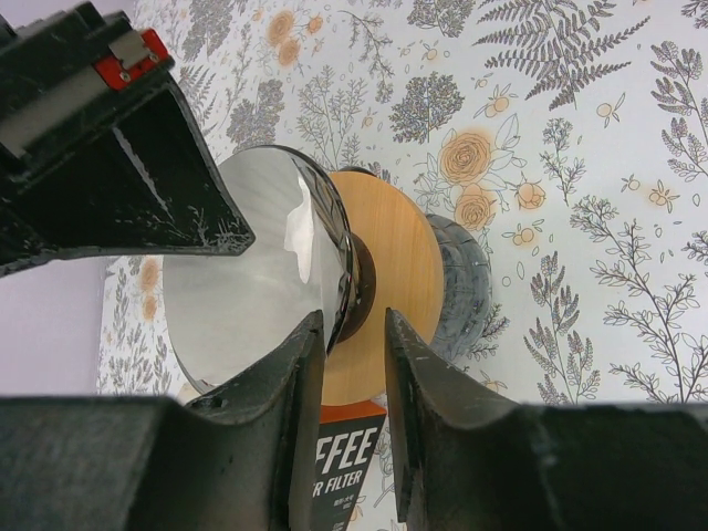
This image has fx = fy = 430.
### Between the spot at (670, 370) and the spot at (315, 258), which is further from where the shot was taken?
the spot at (670, 370)

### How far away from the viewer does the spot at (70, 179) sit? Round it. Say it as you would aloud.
thirteen centimetres

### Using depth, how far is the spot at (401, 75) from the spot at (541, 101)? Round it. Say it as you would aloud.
twelve centimetres

